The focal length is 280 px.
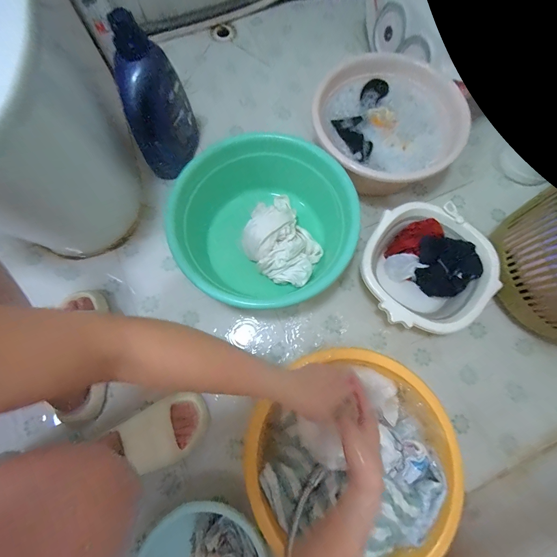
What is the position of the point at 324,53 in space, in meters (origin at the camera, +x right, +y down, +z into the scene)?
(0.145, -0.710, 0.871)

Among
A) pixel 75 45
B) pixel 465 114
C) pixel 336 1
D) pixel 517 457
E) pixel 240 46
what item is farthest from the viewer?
pixel 336 1

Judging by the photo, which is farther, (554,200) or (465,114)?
(465,114)

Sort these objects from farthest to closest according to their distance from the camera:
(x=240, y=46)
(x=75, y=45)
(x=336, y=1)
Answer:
(x=336, y=1) > (x=240, y=46) > (x=75, y=45)

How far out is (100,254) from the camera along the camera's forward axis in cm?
68.5

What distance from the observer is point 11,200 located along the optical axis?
0.508 meters

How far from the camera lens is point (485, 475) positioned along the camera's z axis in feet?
1.817

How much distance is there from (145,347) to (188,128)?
2.041 feet

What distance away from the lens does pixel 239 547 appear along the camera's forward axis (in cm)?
46.8

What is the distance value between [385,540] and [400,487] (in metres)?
0.073

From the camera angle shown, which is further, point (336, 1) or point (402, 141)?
point (336, 1)

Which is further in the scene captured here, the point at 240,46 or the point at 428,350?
the point at 240,46

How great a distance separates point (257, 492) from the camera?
43.6cm

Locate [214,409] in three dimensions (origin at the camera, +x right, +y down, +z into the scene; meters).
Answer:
(-0.132, 0.271, 0.571)

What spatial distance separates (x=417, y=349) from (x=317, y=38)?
3.199ft

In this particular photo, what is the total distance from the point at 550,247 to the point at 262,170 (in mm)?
578

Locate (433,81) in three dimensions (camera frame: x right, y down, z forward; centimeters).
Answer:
(37.5, -47.6, 66.5)

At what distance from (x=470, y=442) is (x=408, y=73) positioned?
865mm

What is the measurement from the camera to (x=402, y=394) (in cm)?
50.2

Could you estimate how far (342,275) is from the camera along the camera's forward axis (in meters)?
0.671

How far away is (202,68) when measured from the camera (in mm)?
769

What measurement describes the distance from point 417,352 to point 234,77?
34.54 inches

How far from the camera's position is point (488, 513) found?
485 millimetres
